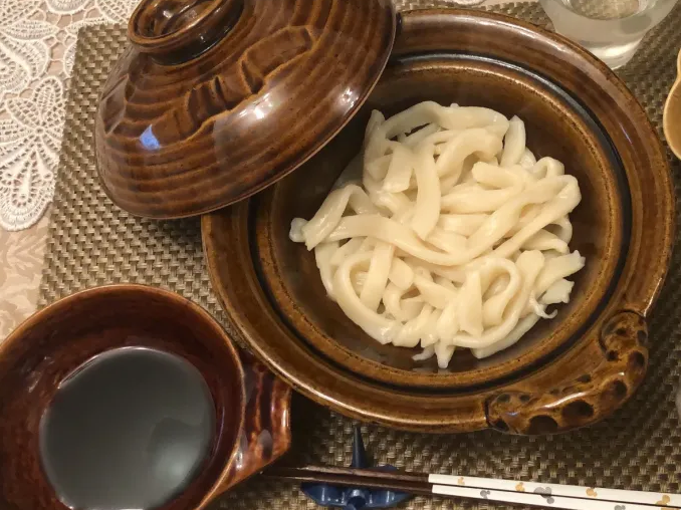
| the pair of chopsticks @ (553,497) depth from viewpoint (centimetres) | 36.2 |
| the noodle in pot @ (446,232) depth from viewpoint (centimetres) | 38.5 |
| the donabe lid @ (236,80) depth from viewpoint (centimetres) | 33.2 |
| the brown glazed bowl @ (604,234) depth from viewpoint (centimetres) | 36.8 |
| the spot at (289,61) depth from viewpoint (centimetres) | 33.3 |
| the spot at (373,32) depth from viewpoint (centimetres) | 34.9 |
